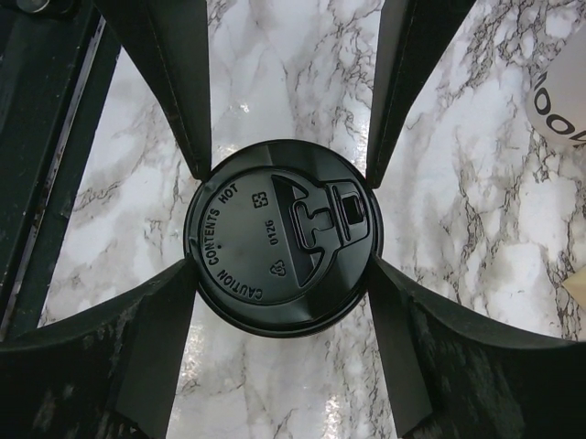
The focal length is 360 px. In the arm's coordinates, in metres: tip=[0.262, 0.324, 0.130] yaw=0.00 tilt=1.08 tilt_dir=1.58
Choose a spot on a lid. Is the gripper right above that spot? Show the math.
Lid: pixel (284, 223)
Spot straight below the gripper: (280, 268)
Error right in the image: about 0.002 m
Error up in the image: about 0.018 m
Image right, in the arm's axes = (cos(yaw), sin(yaw)) = (cos(0.00), sin(0.00)) = (1.000, 0.000)
Image up, in the arm's axes = (-sin(yaw), cos(yaw)) = (0.000, 1.000)
Move = error right * image right + error up * image up = 0.002 * (1.000, 0.000) + 0.018 * (0.000, 1.000) = (0.002, 0.018) m
New position = tip + move = (0.262, 0.324) + (0.002, 0.018) = (0.264, 0.342) m
Distance to move = sqrt(0.002^2 + 0.018^2) = 0.018 m
Lined up (within 0.02 m)? 0.018 < 0.02, so yes
